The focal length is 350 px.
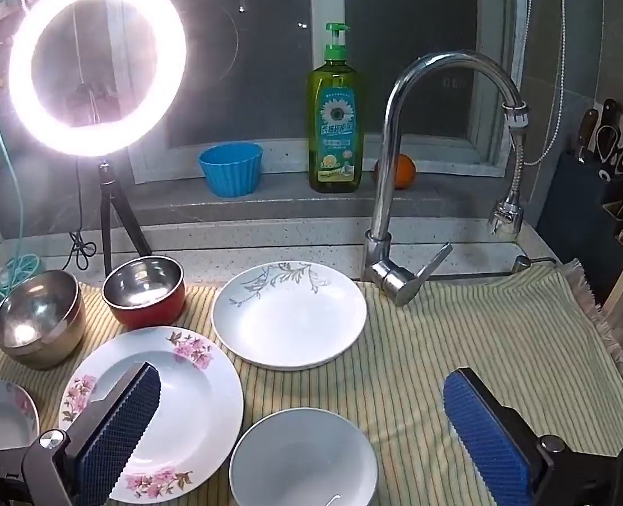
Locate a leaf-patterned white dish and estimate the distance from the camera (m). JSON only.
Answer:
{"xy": [288, 315], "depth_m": 0.423}

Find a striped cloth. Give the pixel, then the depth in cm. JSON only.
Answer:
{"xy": [437, 363], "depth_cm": 36.0}

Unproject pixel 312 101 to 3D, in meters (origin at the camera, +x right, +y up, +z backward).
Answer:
(0.003, 0.235, -0.498)

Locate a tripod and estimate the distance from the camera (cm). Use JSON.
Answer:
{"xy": [98, 64], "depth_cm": 45.9}

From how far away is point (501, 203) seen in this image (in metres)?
0.43

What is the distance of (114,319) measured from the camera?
0.41 m

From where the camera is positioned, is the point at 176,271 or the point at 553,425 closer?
the point at 553,425

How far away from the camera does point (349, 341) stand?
1.151ft

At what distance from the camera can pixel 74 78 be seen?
0.41m

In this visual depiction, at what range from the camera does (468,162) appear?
0.67m

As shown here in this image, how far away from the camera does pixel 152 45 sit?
0.34 metres

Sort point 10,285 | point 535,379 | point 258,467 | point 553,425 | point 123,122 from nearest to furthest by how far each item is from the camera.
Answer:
point 258,467 < point 553,425 < point 535,379 < point 123,122 < point 10,285

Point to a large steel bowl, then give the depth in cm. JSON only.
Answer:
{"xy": [38, 321], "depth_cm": 35.5}

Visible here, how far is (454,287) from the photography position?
1.472ft

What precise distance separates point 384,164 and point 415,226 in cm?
24.3

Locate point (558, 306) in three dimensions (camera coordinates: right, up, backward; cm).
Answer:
(36.3, -7.3, -40.7)

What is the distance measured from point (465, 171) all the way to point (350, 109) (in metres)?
0.31

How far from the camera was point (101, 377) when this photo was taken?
31.0cm

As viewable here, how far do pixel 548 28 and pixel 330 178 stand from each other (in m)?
0.53

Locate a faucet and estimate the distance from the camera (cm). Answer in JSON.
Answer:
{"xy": [387, 154], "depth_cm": 37.4}

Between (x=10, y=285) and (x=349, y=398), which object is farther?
(x=10, y=285)

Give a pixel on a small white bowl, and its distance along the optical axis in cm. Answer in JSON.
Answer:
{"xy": [303, 472], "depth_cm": 24.6}

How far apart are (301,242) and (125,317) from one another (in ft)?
1.07
